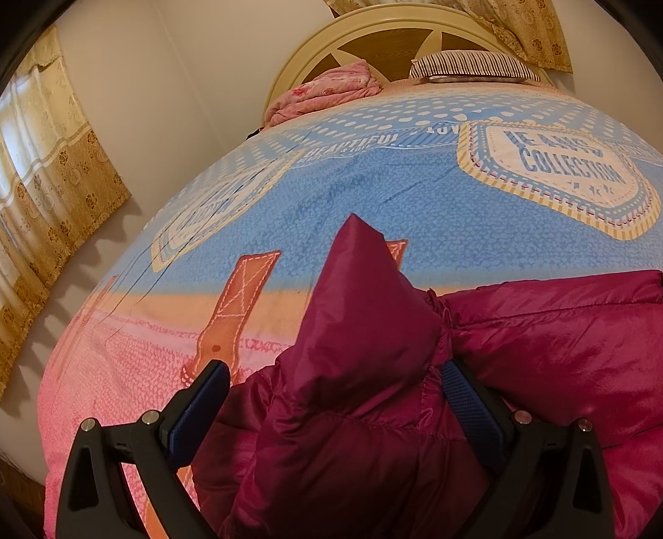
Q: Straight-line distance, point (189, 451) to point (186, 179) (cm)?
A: 199.2 cm
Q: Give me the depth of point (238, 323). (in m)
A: 0.183 m
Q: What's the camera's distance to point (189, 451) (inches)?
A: 2.3 in
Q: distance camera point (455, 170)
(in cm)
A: 24.4 cm
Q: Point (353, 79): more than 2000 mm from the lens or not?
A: no
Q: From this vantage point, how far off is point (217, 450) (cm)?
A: 8.8 cm
